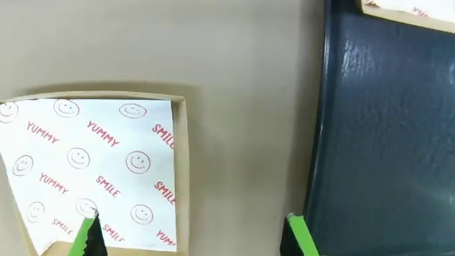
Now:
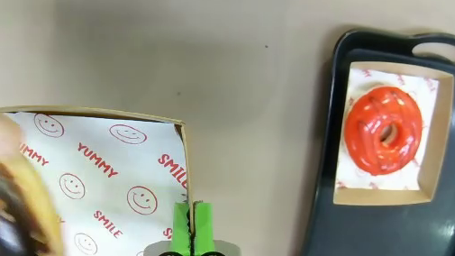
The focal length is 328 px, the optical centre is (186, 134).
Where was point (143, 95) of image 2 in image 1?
out of view
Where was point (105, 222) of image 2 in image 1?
moved
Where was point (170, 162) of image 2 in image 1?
moved
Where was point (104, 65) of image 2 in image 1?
out of view
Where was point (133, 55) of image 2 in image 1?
out of view
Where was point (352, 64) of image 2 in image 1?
out of view
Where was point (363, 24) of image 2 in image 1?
out of view
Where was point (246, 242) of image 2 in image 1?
[216, 125]
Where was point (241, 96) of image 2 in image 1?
out of view
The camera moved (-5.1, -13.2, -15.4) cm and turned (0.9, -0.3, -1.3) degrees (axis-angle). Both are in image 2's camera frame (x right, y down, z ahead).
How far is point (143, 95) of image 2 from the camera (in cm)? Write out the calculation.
Same point in image 1: out of view, so can't triangulate
Depth by eye ≈ 33.8 cm
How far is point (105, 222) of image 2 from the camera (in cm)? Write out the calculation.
Same point in image 1: it moved, so can't triangulate
Depth by eye ≈ 16.5 cm
